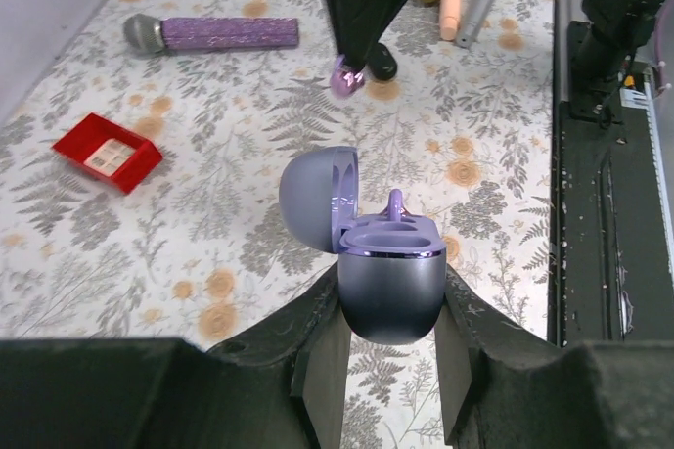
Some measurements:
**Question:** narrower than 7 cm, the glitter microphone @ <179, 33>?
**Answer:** Yes

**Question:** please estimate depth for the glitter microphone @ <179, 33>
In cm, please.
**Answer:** 58.1 cm

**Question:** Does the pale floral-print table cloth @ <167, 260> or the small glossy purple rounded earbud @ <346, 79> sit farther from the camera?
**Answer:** The pale floral-print table cloth

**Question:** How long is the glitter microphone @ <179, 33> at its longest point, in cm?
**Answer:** 23.5 cm

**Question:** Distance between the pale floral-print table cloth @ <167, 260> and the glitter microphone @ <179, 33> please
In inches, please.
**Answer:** 13.1 in

